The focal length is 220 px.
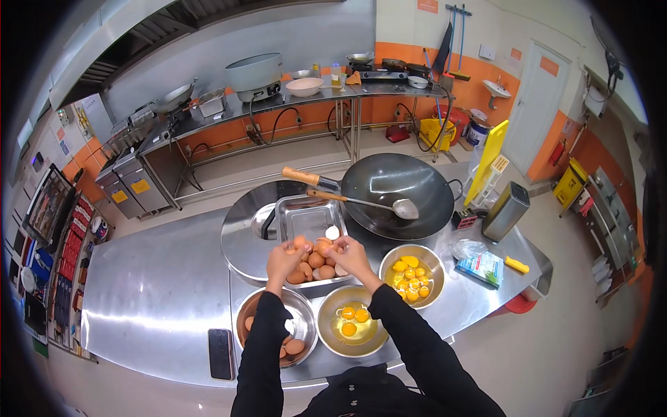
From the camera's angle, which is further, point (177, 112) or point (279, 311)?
point (177, 112)

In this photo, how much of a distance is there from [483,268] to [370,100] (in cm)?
236.0

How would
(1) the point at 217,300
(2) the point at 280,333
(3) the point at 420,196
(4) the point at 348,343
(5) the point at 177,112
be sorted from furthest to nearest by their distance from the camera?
1. (5) the point at 177,112
2. (3) the point at 420,196
3. (1) the point at 217,300
4. (4) the point at 348,343
5. (2) the point at 280,333

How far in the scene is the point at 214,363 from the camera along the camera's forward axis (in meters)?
0.46

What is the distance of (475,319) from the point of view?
516 mm

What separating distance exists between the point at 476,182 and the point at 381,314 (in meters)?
0.63

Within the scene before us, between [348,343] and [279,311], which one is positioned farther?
[348,343]

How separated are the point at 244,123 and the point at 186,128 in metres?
0.75

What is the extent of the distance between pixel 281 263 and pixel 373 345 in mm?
330

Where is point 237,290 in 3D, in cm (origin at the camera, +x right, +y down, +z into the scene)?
(-31.3, 24.3, 62.5)

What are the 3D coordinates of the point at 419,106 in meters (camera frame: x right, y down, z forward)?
(1.192, -1.509, 2.520)

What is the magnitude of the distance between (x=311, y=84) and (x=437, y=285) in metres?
1.64

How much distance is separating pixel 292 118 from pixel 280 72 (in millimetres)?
827

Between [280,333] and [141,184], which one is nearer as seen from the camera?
[280,333]

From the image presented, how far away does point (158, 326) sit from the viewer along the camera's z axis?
1.639 feet

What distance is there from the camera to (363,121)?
2.64 m

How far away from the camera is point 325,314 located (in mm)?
525

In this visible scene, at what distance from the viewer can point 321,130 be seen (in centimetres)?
248.1

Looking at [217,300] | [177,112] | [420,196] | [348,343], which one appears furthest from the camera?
[177,112]

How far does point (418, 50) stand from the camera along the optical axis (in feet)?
5.70

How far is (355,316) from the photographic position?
556mm

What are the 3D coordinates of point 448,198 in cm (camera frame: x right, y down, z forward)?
(39.1, -6.0, 65.3)

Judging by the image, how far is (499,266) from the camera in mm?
586
